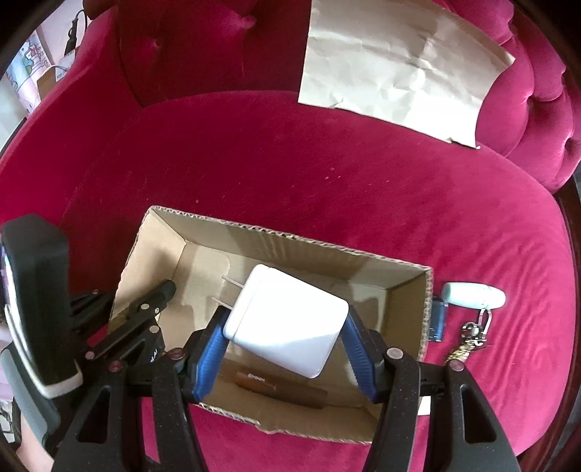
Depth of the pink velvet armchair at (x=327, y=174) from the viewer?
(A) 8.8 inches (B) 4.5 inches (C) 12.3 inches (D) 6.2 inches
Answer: A
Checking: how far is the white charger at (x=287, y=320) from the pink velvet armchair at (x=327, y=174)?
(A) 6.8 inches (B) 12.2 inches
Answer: A
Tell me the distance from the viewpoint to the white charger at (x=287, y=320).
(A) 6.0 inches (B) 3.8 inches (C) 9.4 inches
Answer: B
